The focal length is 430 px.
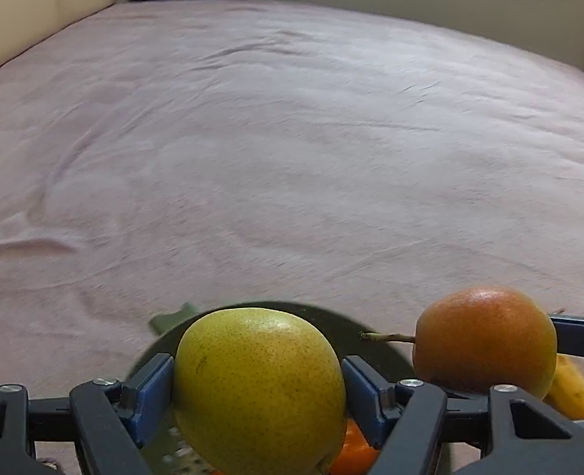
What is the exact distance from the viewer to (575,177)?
63.5 centimetres

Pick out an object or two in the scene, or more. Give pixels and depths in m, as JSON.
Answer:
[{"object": "yellow-green pear", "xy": [259, 392], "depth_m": 0.114}, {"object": "pink bedspread", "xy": [259, 152], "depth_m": 0.581}]

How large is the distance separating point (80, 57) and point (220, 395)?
3.417 ft

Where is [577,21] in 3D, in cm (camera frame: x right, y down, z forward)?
(163.0, -123.2, 181.9)

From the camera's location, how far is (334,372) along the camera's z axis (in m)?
0.127

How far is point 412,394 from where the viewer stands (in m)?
0.098

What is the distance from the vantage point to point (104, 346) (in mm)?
327

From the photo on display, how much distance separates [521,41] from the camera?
197.1cm

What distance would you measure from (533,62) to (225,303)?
1.410 meters

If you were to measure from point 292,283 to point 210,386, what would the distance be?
28.6cm

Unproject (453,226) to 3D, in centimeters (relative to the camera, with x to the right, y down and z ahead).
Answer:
(19.4, -1.5, 49.4)

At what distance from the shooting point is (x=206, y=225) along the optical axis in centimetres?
45.4

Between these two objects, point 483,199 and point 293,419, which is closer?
point 293,419

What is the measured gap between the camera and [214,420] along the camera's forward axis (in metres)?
0.114

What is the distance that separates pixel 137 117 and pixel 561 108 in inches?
38.20

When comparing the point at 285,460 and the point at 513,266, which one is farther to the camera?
the point at 513,266

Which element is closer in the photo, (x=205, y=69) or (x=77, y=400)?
(x=77, y=400)

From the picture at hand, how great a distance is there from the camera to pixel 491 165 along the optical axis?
620 millimetres
